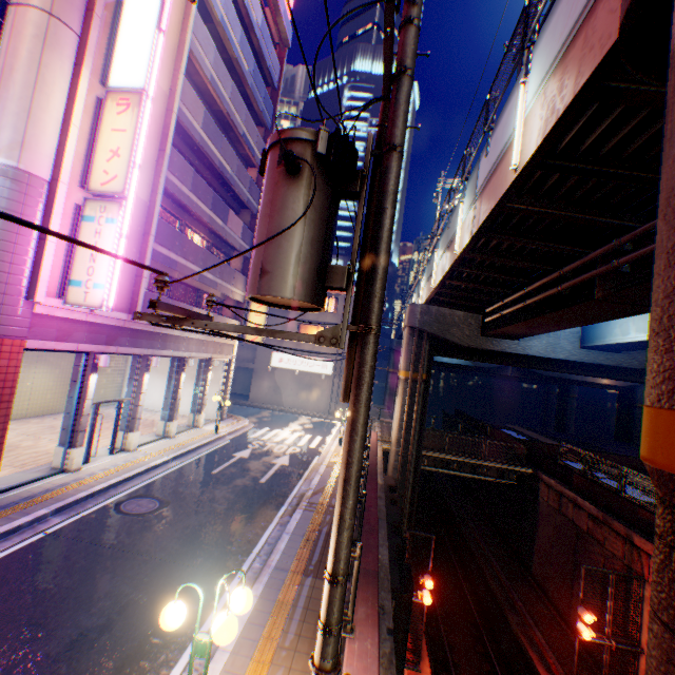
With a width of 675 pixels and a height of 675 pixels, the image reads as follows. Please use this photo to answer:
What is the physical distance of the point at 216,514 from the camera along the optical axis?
10703mm

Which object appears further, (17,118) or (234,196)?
(234,196)

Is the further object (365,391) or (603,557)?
(603,557)

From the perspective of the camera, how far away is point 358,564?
17.2 ft

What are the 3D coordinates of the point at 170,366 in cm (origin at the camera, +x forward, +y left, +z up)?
(2388, 1183, -205)

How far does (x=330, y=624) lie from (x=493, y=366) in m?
46.3

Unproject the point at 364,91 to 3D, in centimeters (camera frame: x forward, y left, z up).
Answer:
(6481, -516, 4729)

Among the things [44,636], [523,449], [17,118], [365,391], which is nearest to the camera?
[365,391]

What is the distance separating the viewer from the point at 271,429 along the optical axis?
23.4 metres

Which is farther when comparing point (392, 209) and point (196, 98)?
point (196, 98)

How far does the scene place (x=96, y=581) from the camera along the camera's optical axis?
715cm

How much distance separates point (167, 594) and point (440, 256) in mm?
15146

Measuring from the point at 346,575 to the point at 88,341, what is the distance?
12431mm

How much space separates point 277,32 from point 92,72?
18601 millimetres

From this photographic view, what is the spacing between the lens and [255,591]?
23.7 ft

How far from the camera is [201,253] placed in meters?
17.6

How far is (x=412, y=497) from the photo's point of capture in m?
20.8

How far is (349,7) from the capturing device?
7769 centimetres

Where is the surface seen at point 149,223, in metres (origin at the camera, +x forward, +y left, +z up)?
(13.62, 7.60, 4.62)

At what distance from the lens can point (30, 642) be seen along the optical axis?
559 centimetres

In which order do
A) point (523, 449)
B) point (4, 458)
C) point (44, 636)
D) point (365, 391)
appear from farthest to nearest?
point (523, 449) > point (4, 458) > point (44, 636) > point (365, 391)

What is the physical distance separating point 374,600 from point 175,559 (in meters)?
5.18

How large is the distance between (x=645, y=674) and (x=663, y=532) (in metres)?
0.78
